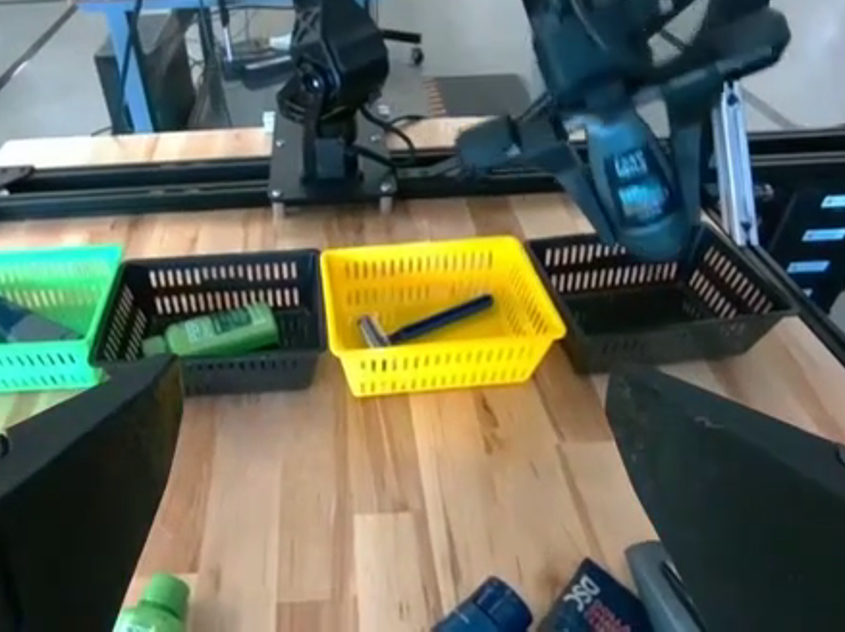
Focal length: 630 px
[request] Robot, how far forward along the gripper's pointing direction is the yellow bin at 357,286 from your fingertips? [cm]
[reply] 36.7 cm.
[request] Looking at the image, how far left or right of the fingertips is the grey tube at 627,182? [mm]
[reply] 153 mm to the right.
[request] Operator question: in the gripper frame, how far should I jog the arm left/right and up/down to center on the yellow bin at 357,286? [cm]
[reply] 0.1 cm to the right / 10.9 cm down.
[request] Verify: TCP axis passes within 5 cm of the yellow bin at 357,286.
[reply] No.
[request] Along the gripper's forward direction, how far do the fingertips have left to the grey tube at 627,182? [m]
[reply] 0.262 m.
